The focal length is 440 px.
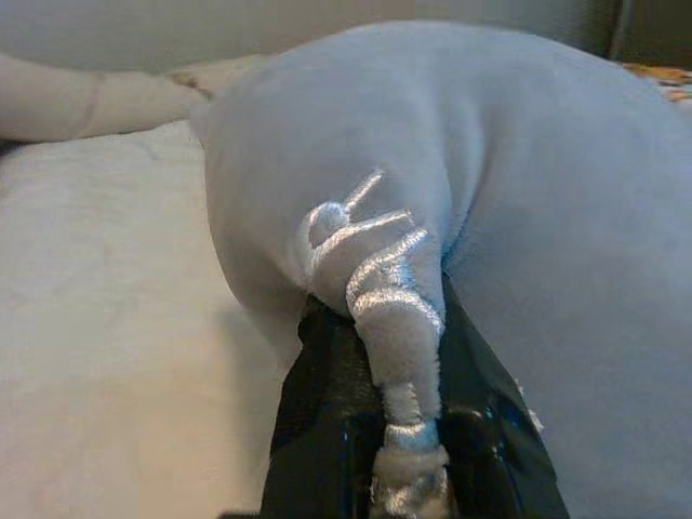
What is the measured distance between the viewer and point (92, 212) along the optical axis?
2.057 feet

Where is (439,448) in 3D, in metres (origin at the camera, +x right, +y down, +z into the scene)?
(0.013, 0.026, 0.060)

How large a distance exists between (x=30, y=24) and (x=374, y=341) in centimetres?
120.5

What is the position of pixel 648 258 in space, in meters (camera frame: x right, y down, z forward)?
(0.074, -0.001, 0.107)

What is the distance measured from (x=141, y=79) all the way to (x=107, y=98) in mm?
95

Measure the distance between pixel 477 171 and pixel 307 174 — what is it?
0.147 ft

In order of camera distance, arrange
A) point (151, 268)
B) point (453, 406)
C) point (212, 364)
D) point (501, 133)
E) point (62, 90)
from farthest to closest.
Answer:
point (62, 90) → point (151, 268) → point (212, 364) → point (501, 133) → point (453, 406)

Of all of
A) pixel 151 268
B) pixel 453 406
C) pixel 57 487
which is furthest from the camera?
pixel 151 268

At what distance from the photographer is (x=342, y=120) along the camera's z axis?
4.27 inches

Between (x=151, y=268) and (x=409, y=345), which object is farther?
(x=151, y=268)

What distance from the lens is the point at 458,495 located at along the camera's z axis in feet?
0.194

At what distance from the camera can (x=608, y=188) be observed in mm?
119

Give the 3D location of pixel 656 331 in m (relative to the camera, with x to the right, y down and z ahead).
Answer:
(0.069, 0.016, 0.097)

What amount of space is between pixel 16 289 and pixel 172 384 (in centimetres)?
26.1

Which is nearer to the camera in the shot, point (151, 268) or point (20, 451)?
point (20, 451)

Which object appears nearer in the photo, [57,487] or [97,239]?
[57,487]

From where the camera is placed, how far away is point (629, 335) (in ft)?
0.321

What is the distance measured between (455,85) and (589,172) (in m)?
0.045

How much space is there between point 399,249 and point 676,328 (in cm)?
7.2

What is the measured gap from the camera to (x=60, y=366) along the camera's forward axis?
14.62 inches

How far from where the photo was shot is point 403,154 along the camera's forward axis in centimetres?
9.6

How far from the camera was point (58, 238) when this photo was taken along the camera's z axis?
1.860ft

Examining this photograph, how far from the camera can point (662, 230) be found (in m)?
0.112
